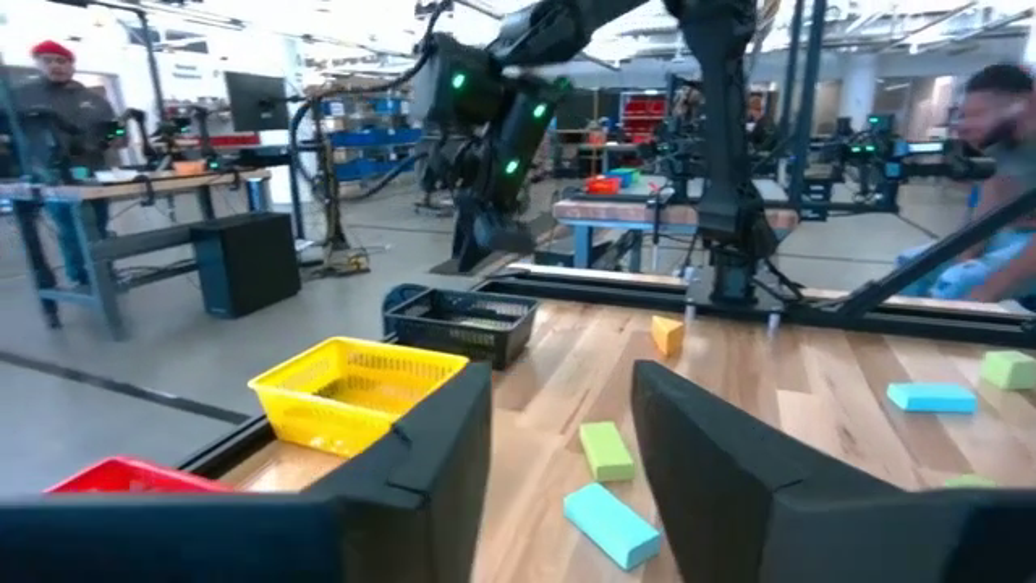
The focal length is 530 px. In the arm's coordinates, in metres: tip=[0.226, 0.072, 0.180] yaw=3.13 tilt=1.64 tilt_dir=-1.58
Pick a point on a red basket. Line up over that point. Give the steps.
Red basket: pixel (123, 475)
Where the gripper would land: below the image
Offset right in the image ≈ -0.260 m
Offset up in the image ≈ 0.176 m
Image right, in the arm's axes = (cos(yaw), sin(yaw)) = (cos(3.13), sin(3.13)) = (-1.000, 0.012)
Image up, in the arm's axes = (-sin(yaw), cos(yaw)) = (-0.012, -1.000)
Move = offset right * image right + offset up * image up = -0.260 * (-1.000, 0.012) + 0.176 * (-0.012, -1.000) = (0.258, -0.179) m
Target = tip + move = (0.226, 0.072) + (0.258, -0.179) = (0.484, -0.107) m
Distance to move = sqrt(0.258^2 + (-0.179)^2) = 0.314 m
Already lined up (within 0.02 m)? 0.314 >= 0.02, so no
